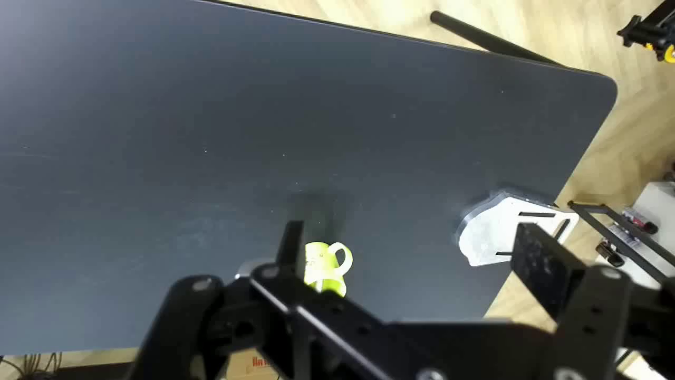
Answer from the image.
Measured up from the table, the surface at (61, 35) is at 0.0 centimetres.
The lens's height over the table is 56.2 centimetres.
